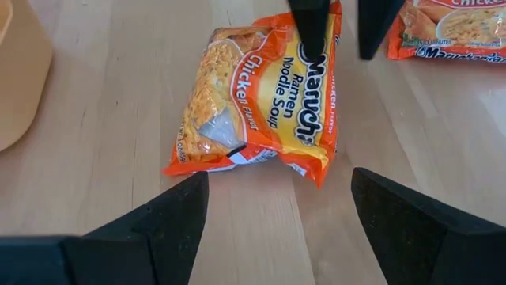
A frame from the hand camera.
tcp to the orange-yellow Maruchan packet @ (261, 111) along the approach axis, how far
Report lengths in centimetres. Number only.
6.9
